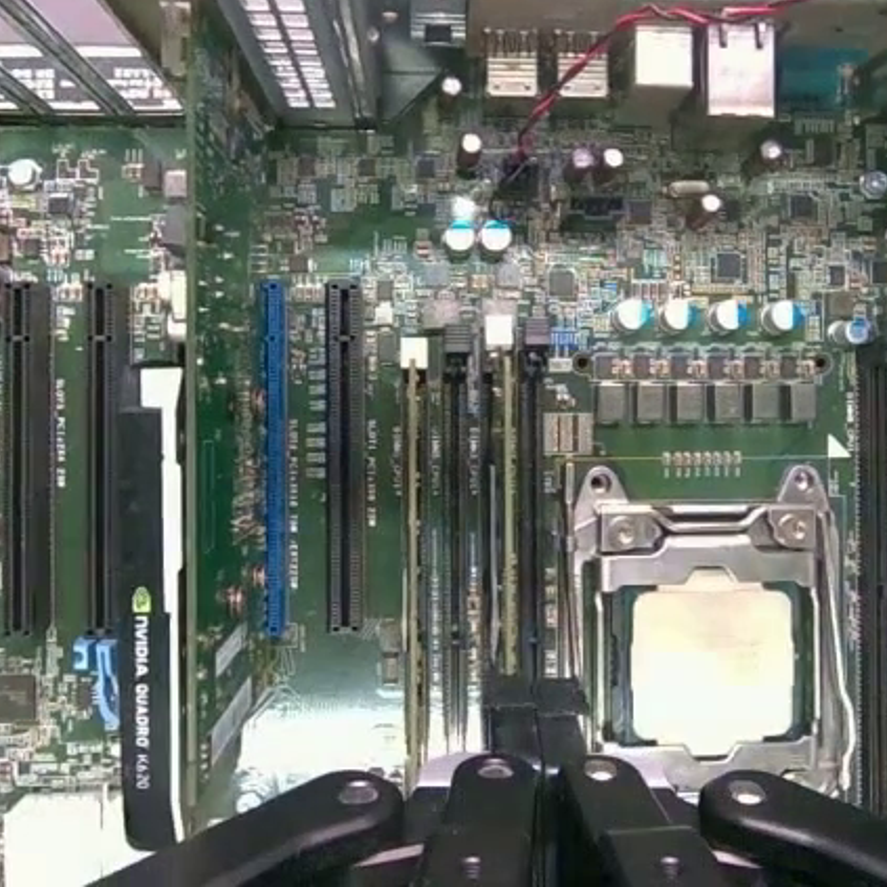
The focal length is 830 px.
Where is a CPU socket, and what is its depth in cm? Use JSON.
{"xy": [714, 657], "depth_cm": 21.7}
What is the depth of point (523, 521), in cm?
22.0
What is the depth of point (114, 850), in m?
0.21
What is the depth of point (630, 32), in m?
0.20
